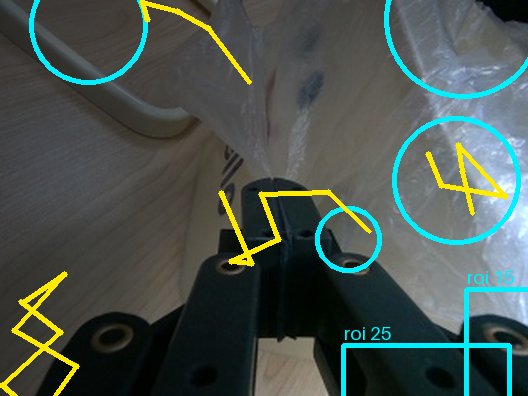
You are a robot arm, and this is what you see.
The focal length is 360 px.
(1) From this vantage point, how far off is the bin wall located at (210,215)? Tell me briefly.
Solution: Looks like 19.0cm.
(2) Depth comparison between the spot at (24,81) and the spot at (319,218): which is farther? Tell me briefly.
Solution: The spot at (24,81).
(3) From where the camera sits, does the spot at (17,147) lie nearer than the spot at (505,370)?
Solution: Nope
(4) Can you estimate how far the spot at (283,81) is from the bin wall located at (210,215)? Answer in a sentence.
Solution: I get 7.7cm.
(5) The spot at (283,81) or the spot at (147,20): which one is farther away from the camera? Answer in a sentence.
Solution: I'd go with the spot at (147,20).
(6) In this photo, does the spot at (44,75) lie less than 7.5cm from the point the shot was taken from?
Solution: Nope
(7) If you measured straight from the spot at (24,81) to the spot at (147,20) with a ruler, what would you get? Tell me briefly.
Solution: Estimated: 11.1cm.
